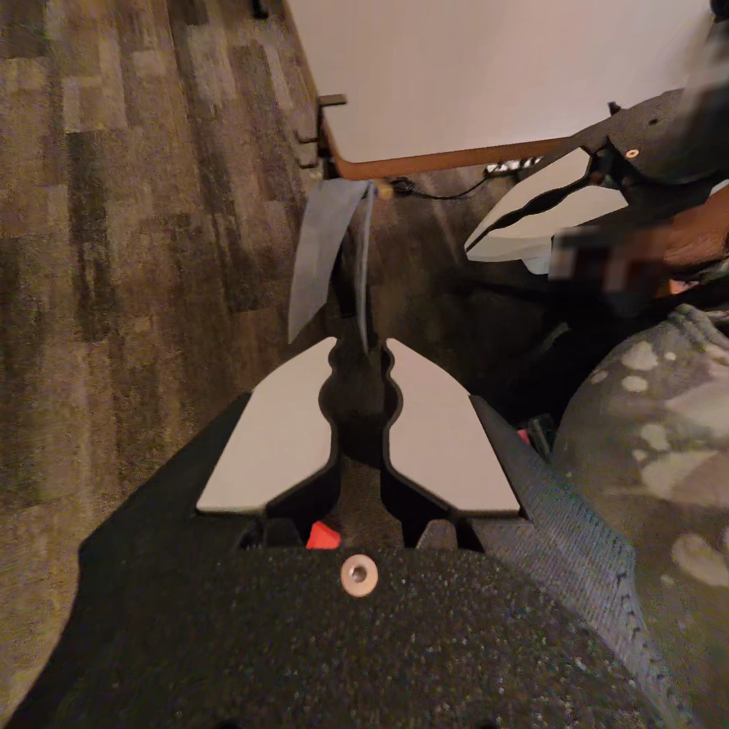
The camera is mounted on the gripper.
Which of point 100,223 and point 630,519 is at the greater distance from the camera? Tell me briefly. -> I'd go with point 100,223.
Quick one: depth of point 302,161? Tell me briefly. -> Somewhere near 1398 millimetres.
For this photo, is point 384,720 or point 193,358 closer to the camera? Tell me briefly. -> Looks like point 384,720.
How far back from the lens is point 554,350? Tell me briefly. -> Close to 584 millimetres.
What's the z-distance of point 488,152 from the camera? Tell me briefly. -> Its depth is about 502 millimetres.
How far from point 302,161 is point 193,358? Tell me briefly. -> Roughly 1007 millimetres in a straight line.
